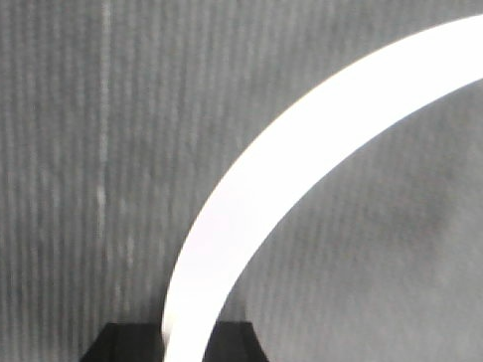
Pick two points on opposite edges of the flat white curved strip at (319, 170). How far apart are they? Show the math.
Physical size ≈ 8.2 cm
Edges: (165, 350), (447, 23)
Size in the image = √((447 - 165)² + (350 - 23)²) = 432 px
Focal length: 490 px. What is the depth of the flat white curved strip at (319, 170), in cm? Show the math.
Distance = focal length × physical size / size in the image = 490 × 8.2 / 432 = 9.3 cm
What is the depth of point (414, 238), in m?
0.11
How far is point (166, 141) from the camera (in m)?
0.10
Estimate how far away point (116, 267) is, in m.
0.11
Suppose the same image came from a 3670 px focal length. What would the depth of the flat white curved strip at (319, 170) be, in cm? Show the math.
Distance = focal length × physical size / size in the image = 3670 × 8.2 / 432 = 69.7 cm
